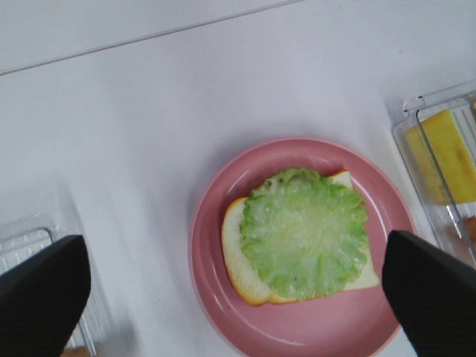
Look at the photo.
Seen from the gripper's frame, the fingertips reach the round pink plate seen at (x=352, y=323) by moving 11 cm to the right, 19 cm down and 16 cm forward.
